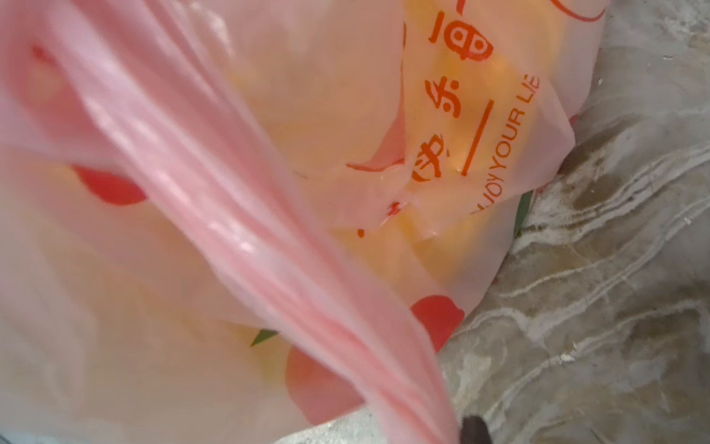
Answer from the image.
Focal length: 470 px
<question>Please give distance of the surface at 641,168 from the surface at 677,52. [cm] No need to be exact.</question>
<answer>Just about 5 cm.</answer>
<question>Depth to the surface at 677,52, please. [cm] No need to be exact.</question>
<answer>It's about 16 cm away.</answer>
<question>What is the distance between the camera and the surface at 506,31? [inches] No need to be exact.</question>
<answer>The surface at 506,31 sits about 5 in away.</answer>
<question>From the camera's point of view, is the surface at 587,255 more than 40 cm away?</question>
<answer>No</answer>
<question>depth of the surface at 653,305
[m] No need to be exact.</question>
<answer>About 0.15 m from the camera.</answer>
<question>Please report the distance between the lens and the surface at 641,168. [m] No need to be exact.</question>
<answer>The surface at 641,168 sits about 0.16 m away.</answer>
